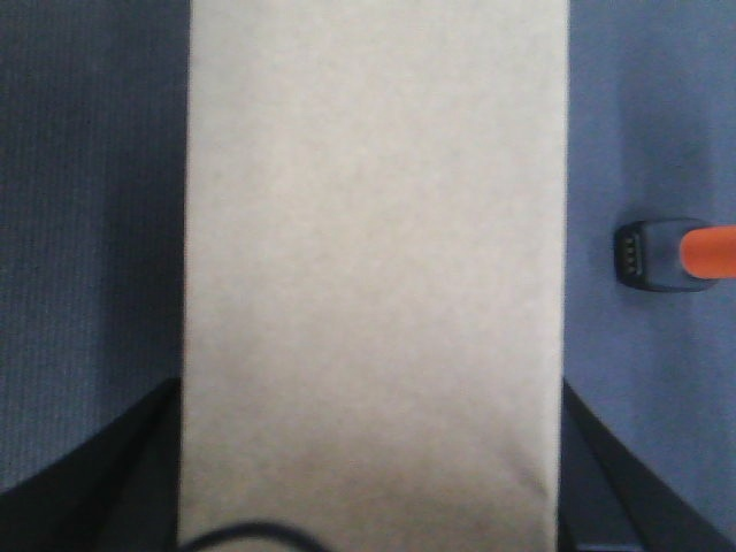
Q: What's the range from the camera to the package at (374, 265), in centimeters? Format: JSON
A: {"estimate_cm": 7.7}
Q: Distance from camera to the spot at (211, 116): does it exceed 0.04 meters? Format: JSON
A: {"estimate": true}
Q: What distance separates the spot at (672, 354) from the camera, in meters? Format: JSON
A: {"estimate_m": 0.291}
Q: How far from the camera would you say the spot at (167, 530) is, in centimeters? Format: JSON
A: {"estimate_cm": 7.7}
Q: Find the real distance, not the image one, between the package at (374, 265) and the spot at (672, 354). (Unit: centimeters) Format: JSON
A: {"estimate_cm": 26.9}
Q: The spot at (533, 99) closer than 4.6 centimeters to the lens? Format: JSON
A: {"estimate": false}
